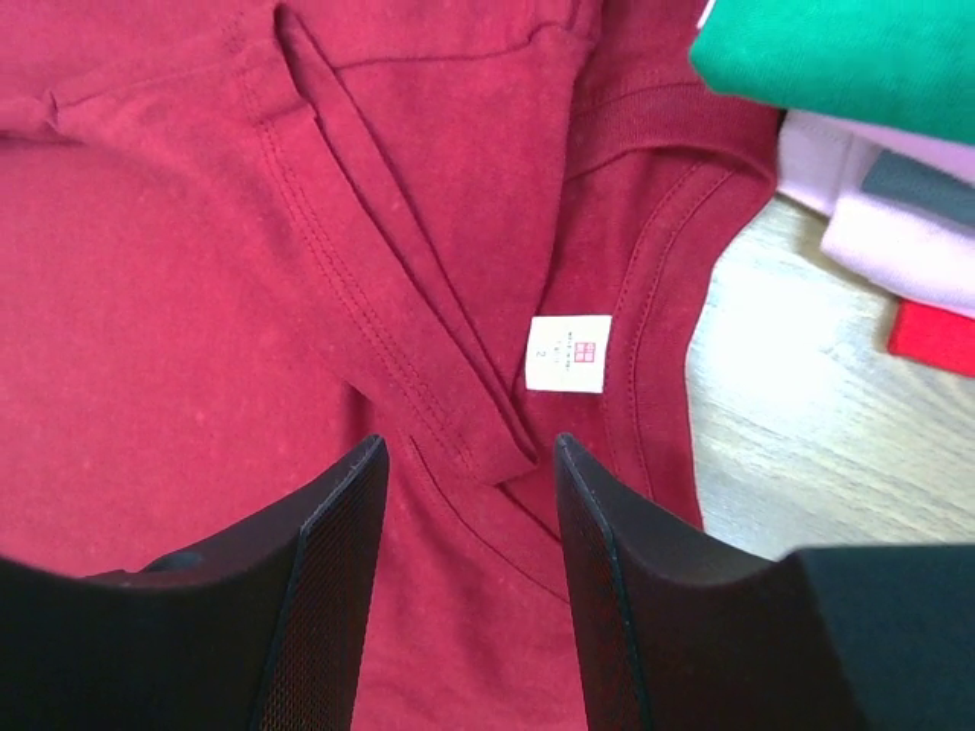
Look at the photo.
Input: Relative to where the hand is now, is the label at pixel (567, 346) left or right?
Output: Right, no doubt.
Input: What's the along-axis gap between the gripper tips and the label at pixel (567, 346), in cm?
Output: Looks like 5 centimeters.
Input: The red cloth at pixel (933, 335) - right of the hand or not? True or false?
Output: true
Input: How much more must the gripper move forward for its fingers to be level with the red cloth at pixel (933, 335), in cm?
Output: It's 4 centimeters.
